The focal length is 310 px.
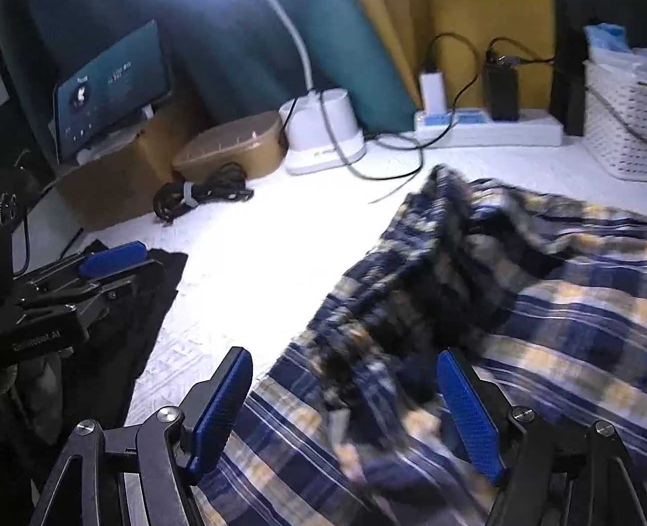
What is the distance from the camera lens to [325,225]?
27.5cm

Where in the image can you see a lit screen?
(108, 86)

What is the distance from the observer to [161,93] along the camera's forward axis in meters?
0.344

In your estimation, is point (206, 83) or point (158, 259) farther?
point (206, 83)

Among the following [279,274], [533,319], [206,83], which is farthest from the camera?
[206,83]

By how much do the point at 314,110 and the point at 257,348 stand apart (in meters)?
0.291

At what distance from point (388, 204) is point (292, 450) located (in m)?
0.217

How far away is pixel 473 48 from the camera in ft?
0.889

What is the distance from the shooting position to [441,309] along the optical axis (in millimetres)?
138

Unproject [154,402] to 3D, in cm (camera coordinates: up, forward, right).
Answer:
(-10.4, 19.1, -13.1)

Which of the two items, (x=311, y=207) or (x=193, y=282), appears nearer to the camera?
(x=193, y=282)

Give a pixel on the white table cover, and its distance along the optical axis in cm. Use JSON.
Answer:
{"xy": [258, 250], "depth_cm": 27.5}

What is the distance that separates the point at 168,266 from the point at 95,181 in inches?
10.54

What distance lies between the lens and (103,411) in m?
0.198

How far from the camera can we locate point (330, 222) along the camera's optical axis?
10.88 inches

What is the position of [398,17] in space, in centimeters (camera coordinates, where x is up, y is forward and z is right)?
(28.6, 26.4, 8.0)

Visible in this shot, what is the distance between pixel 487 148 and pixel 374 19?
0.196 metres

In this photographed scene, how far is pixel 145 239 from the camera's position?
0.368m

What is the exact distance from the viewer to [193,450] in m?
0.062
